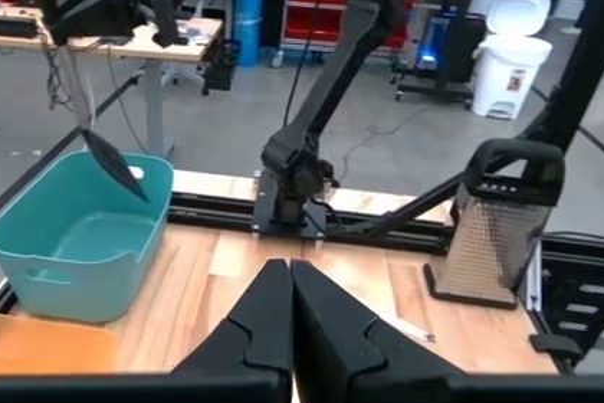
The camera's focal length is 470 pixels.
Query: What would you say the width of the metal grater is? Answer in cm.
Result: Best guess: 11.9 cm.
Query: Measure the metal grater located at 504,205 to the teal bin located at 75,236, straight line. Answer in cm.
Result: Best guess: 63.7 cm.
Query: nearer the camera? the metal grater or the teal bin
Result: The metal grater is closer to the camera.
